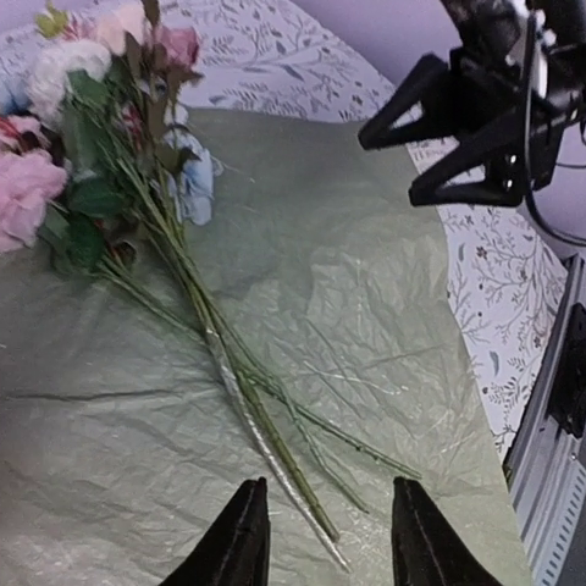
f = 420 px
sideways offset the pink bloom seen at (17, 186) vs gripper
Left 19.7 centimetres.
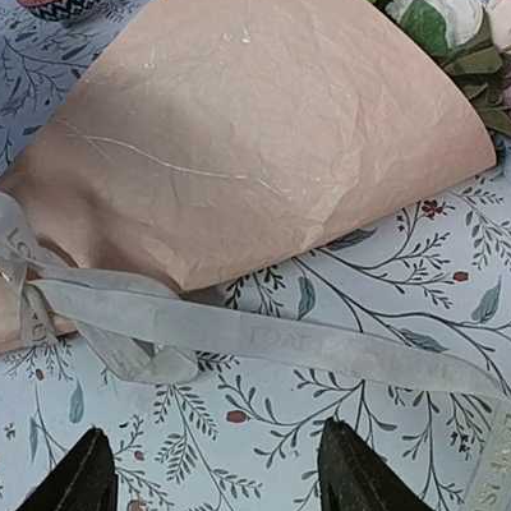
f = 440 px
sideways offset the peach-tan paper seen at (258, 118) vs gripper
Right 2.5 centimetres.
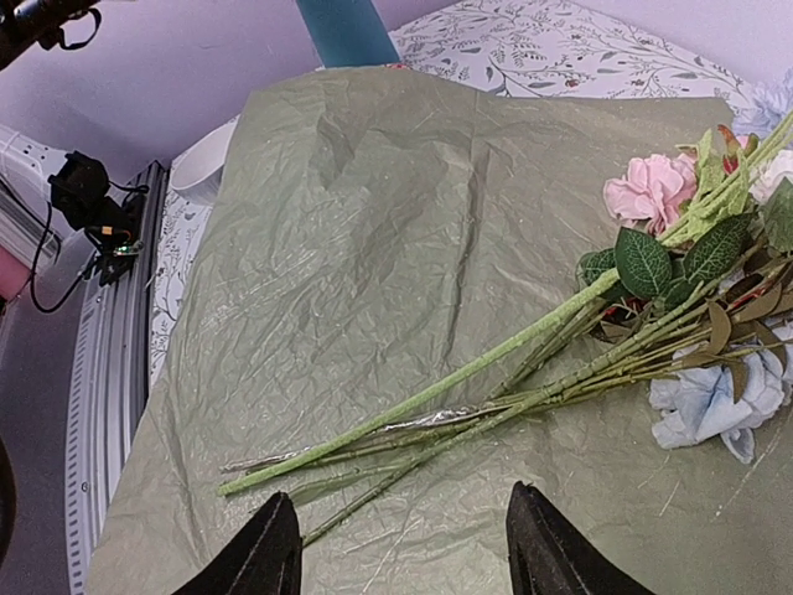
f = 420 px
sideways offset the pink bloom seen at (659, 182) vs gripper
Right 15.4 centimetres.
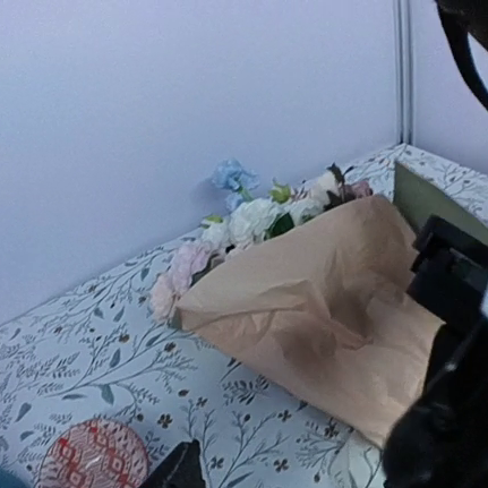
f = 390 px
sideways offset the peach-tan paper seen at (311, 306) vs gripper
Right 1.4 centimetres.
